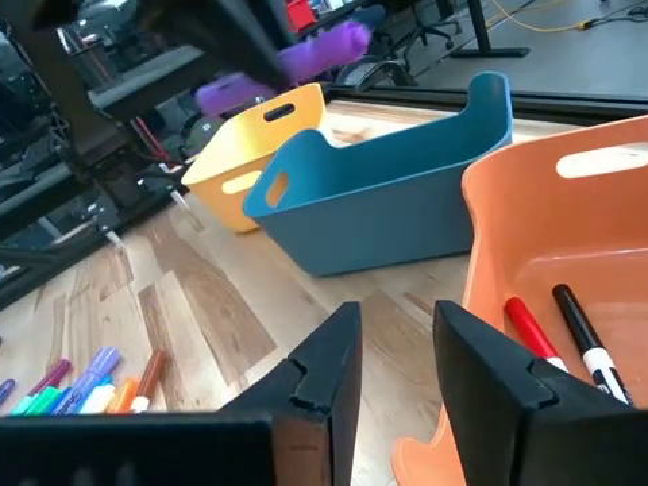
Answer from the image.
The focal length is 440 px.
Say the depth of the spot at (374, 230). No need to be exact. roughly 302 millimetres
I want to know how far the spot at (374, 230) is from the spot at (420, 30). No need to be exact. roughly 3958 millimetres
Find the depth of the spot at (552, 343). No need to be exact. roughly 220 millimetres
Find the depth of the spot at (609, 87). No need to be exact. roughly 2058 millimetres
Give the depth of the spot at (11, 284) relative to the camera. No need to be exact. roughly 665 millimetres
